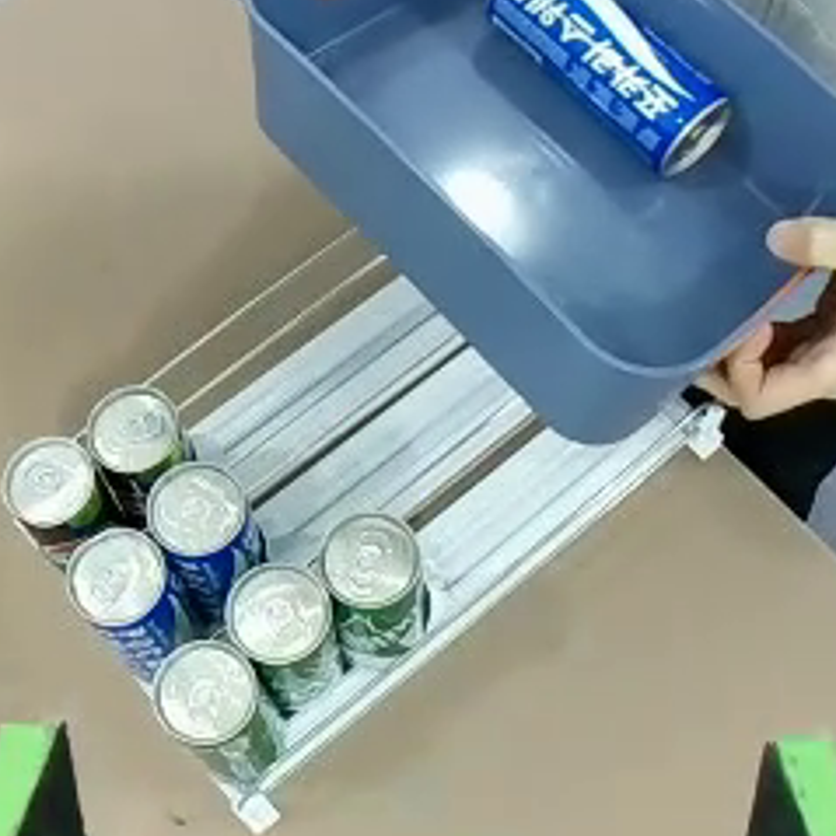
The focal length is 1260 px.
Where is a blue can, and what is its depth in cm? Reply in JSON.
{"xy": [550, 8], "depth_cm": 61.2}
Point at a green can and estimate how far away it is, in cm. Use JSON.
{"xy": [372, 554], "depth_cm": 62.2}
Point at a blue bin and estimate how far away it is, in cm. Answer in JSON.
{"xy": [596, 274], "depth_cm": 61.7}
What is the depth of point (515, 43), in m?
0.644
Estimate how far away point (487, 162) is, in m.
0.641
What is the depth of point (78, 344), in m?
0.840
